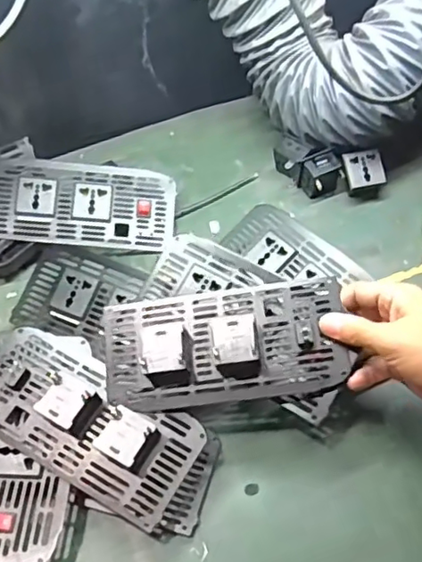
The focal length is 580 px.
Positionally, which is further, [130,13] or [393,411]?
[130,13]

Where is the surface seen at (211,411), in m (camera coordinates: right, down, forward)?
(0.001, 0.116, 0.491)

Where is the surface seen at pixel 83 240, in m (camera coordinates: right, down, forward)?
(-0.129, -0.037, 0.603)

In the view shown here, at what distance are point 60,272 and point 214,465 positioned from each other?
237 millimetres

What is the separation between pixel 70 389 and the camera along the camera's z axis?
0.445 metres

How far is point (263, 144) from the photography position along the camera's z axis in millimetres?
689

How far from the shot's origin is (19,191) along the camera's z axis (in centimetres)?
61.0

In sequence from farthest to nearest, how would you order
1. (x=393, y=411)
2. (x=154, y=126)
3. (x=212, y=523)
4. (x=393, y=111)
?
(x=154, y=126)
(x=393, y=111)
(x=393, y=411)
(x=212, y=523)

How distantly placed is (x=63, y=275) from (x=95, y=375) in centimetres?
12.8

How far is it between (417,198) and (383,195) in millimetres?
37

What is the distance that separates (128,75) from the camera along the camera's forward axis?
27.54 inches

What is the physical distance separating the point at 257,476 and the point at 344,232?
0.892ft

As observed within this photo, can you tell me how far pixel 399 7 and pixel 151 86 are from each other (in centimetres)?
29.0

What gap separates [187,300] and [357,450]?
0.603 feet

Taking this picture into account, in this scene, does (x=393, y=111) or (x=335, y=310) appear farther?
(x=393, y=111)

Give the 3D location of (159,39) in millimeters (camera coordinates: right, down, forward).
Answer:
(-57, -268, 690)

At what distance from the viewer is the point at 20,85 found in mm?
673

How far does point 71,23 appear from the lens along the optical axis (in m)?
0.639

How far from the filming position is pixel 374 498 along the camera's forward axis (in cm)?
42.3

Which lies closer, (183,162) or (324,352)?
(324,352)

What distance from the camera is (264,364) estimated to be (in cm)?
43.7

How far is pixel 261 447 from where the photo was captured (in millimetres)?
463

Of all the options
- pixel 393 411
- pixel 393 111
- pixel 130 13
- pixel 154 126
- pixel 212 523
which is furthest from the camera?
pixel 154 126
